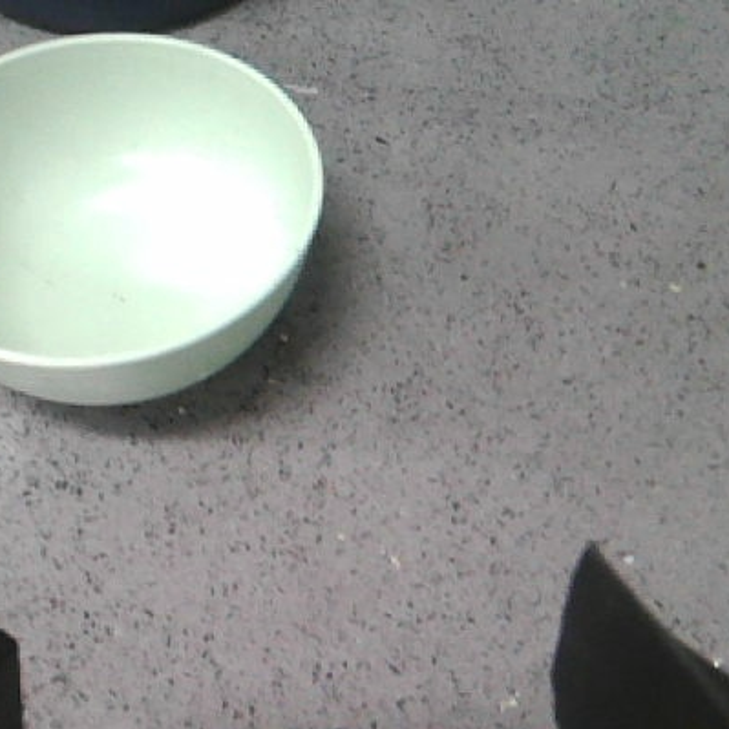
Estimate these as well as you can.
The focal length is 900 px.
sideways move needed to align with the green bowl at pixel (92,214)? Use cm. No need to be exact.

Left: 7 cm

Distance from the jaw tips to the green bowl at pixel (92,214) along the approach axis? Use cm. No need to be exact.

About 23 cm

